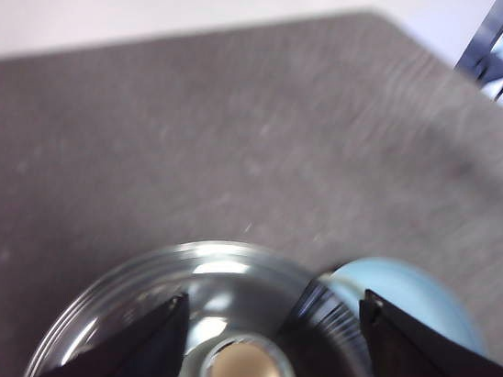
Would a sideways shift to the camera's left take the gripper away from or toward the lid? toward
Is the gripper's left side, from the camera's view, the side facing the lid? yes
